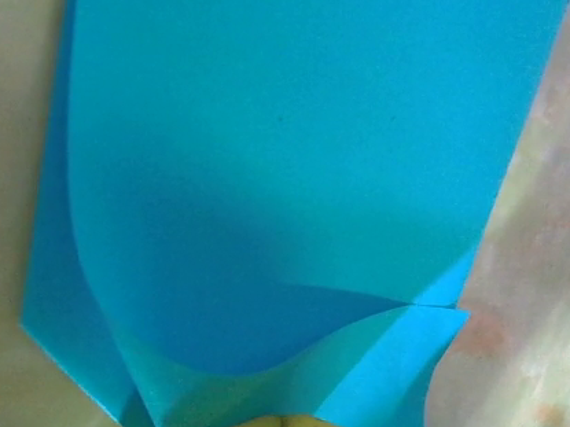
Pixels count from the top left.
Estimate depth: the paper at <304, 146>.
about 7.9 cm

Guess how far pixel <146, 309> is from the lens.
about 6.6 cm

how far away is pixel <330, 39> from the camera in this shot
about 7.7 cm

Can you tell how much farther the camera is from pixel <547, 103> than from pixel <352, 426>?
about 2.7 cm

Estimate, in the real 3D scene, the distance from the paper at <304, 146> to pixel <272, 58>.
about 1.4 cm

